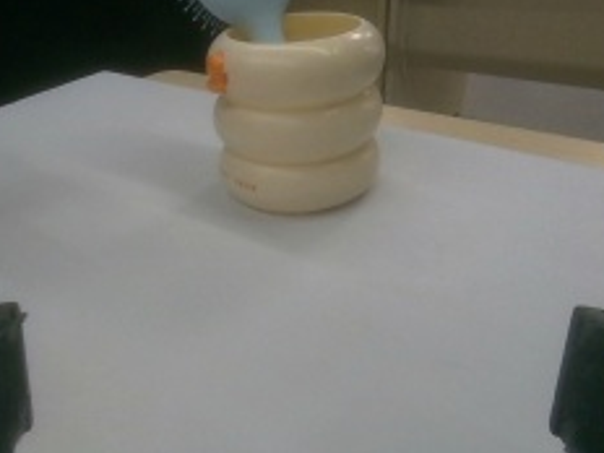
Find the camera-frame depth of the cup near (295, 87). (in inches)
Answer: 11.8 inches.
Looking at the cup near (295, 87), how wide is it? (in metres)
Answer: 0.097 metres.
